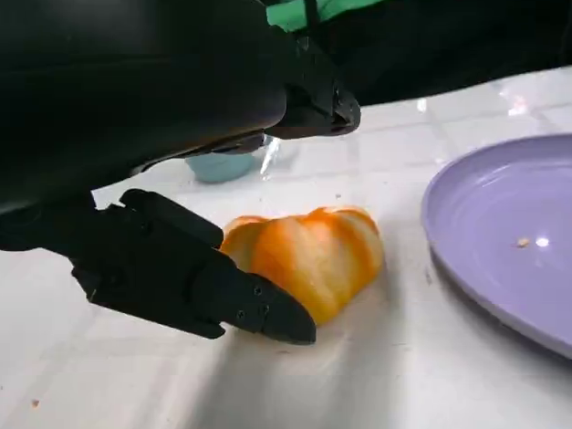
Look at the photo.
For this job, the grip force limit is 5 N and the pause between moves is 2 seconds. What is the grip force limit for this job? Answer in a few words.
5 N
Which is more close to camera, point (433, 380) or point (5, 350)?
Point (433, 380)
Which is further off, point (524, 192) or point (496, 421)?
Point (524, 192)
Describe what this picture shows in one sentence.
A black gripper is next to an orange and cream bread-like object on a white surface, with a purple plate to the right and a teal object in the background.
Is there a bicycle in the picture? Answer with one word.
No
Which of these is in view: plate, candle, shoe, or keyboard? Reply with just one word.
Plate
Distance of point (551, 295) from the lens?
6.9 in
